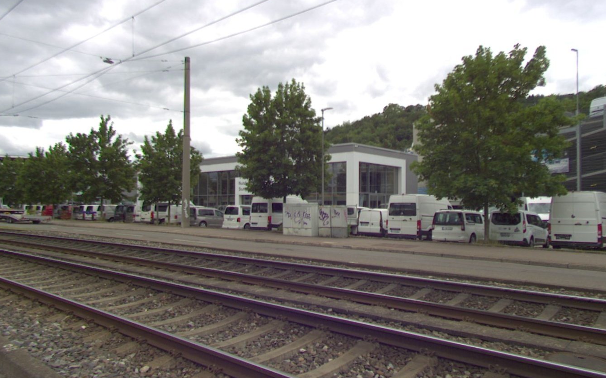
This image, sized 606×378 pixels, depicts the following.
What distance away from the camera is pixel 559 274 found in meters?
9.53

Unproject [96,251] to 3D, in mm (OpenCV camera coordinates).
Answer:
(-5809, 1727, 12816)

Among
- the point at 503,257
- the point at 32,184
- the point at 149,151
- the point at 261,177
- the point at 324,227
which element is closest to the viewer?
the point at 503,257

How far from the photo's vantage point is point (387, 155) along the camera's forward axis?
42406 mm

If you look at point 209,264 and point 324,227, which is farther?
point 324,227

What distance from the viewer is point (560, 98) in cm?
1668

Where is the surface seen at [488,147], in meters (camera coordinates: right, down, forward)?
(6.74, -1.46, 16.21)

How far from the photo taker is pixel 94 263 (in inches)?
415

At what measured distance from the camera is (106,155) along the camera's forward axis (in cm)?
4019

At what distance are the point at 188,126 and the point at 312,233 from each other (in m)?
12.8

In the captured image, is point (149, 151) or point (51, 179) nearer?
point (149, 151)

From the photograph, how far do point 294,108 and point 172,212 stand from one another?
56.0ft

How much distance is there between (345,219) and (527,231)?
784cm

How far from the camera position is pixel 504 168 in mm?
15869

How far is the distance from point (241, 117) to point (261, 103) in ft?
6.93

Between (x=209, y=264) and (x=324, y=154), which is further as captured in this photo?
(x=324, y=154)

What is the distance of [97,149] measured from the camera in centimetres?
4139

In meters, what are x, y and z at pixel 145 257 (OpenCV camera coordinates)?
(-4.40, 1.87, 12.71)

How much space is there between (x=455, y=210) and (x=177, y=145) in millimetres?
22315

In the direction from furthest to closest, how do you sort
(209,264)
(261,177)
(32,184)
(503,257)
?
(32,184) → (261,177) → (503,257) → (209,264)

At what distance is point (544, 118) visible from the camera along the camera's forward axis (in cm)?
1629

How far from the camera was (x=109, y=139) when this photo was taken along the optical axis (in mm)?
42521

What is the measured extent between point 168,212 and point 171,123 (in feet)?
22.0
